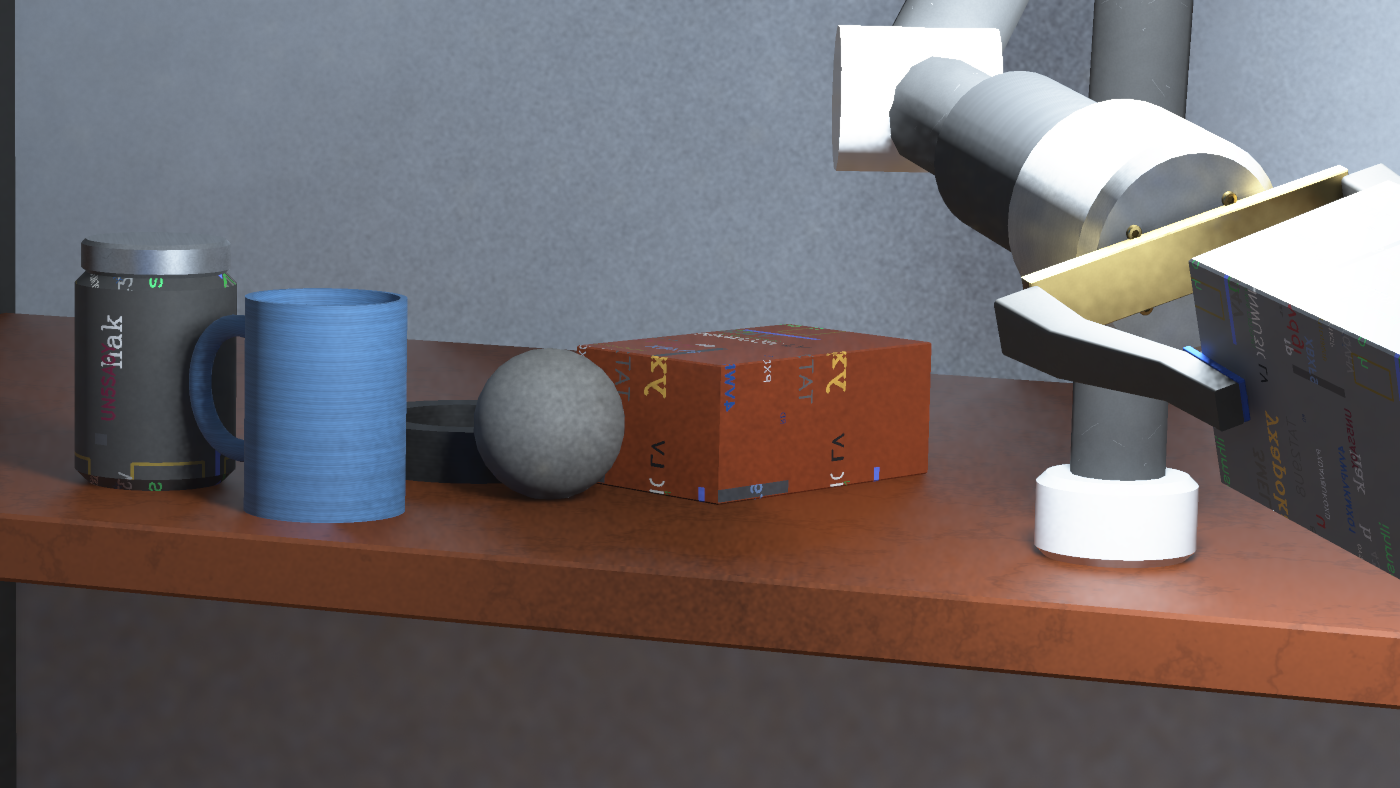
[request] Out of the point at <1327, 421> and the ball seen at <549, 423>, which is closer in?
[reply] the point at <1327, 421>
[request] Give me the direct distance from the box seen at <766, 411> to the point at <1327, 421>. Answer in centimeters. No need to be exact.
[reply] ~70 cm
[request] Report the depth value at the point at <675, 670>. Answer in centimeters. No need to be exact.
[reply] ~230 cm
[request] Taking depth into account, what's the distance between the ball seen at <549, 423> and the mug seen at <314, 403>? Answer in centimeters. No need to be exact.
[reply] ~11 cm
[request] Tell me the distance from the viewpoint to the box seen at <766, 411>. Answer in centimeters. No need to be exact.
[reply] ~174 cm
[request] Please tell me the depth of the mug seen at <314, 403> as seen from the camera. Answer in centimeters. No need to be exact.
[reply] ~164 cm
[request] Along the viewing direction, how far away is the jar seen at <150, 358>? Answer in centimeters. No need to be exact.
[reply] ~171 cm
